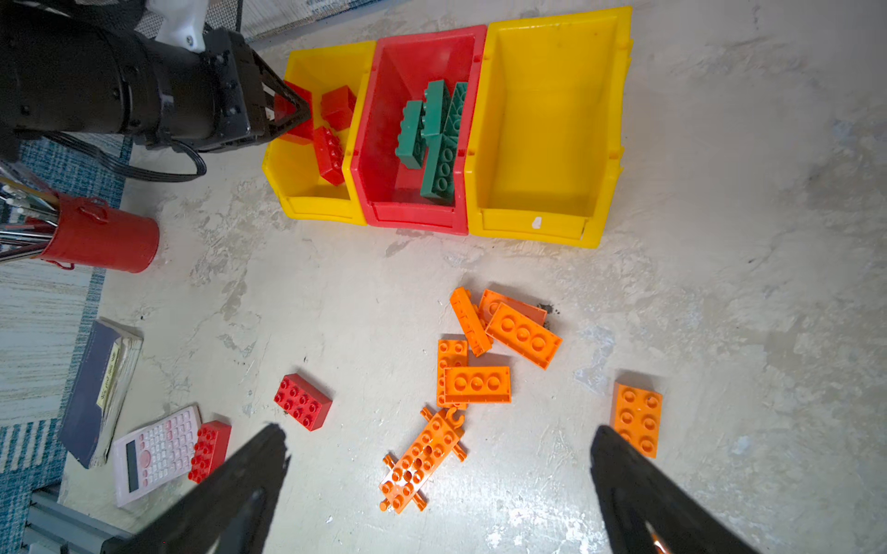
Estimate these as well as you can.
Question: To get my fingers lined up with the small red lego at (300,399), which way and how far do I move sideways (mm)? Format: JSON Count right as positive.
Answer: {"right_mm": -155}

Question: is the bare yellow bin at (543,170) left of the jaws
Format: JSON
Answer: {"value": false}

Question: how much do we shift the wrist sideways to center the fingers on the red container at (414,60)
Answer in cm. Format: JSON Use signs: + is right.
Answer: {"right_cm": -2.1}

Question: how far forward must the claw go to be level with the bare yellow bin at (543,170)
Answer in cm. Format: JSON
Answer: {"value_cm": 27.8}

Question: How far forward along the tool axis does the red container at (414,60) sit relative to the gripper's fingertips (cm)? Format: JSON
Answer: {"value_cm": 34.0}

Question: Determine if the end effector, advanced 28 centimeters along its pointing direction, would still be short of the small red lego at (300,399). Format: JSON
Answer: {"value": false}

